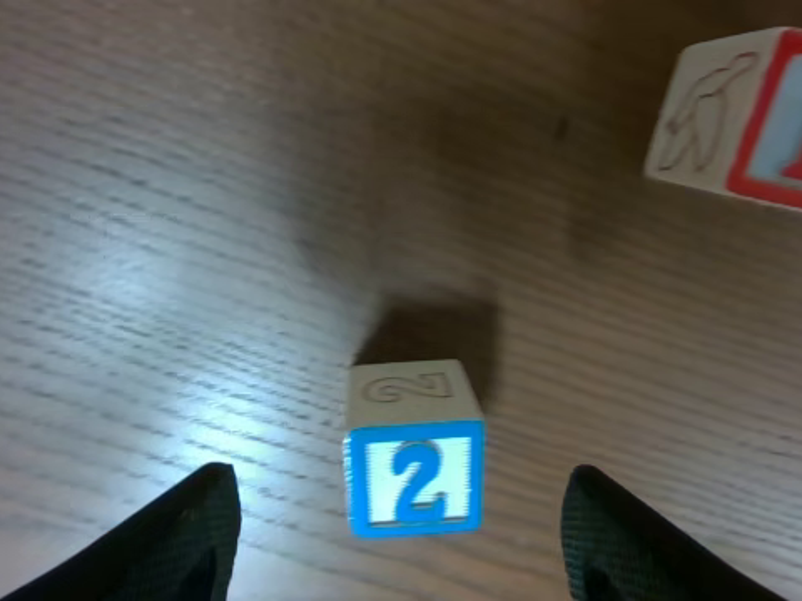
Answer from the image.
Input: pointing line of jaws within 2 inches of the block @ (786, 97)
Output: Nope.
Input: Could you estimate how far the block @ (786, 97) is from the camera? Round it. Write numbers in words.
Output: Four inches.
